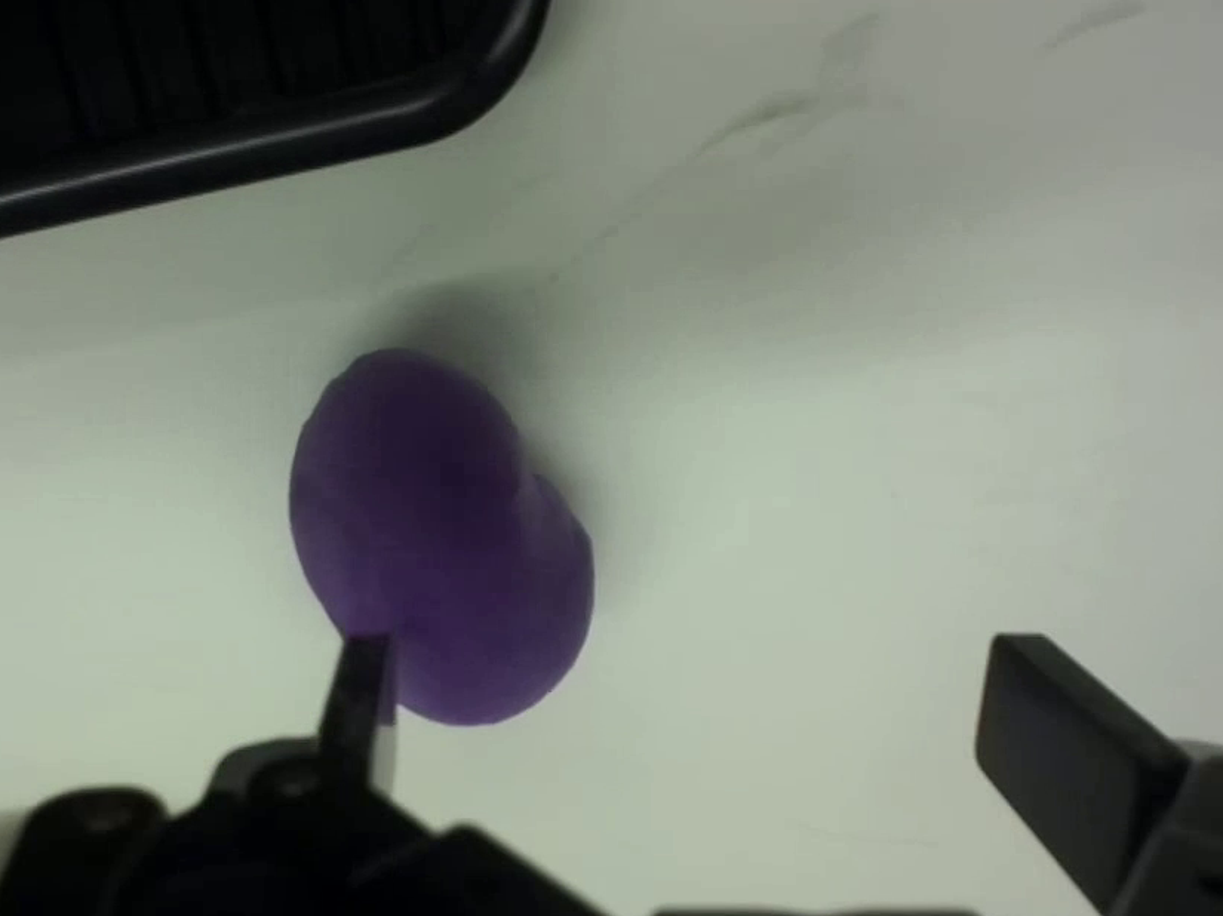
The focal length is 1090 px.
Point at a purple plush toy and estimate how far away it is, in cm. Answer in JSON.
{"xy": [441, 543], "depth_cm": 22.3}
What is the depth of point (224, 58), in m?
0.258
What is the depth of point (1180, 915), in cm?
8.8
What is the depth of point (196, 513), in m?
0.300
